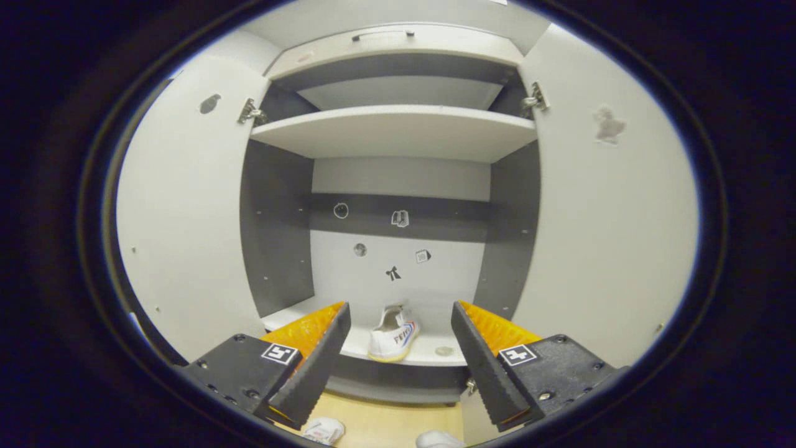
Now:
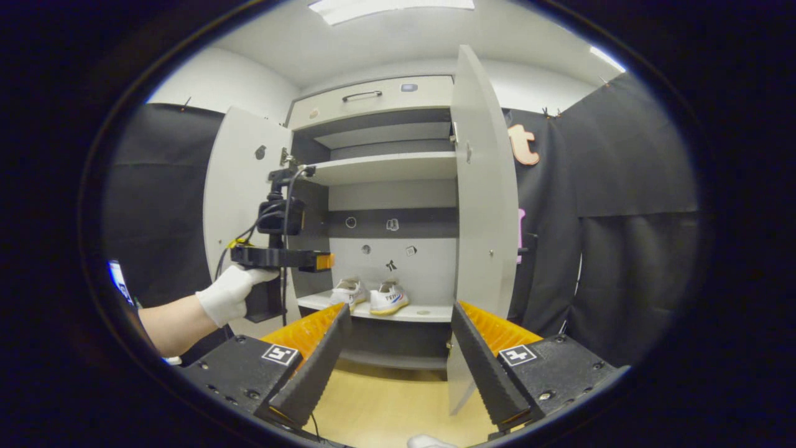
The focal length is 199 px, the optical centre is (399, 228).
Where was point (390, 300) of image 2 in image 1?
[400, 342]
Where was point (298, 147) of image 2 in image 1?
[273, 102]
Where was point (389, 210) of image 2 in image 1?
[397, 198]
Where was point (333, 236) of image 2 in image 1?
[314, 227]
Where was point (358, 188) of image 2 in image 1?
[355, 164]
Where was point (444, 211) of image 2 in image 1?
[473, 206]
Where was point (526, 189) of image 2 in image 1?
hidden
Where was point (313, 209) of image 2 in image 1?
[288, 189]
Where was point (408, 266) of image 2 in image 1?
[418, 276]
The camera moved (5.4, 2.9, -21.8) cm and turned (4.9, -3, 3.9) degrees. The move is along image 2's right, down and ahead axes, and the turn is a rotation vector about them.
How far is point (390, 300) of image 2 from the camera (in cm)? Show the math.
Same point in image 1: (400, 342)
Lens distortion: too large to triangulate
Depth by eye ≈ 48.8 cm
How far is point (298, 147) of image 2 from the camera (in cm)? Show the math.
Same point in image 1: (273, 102)
Lens distortion: too large to triangulate
Depth by eye ≈ 54.1 cm
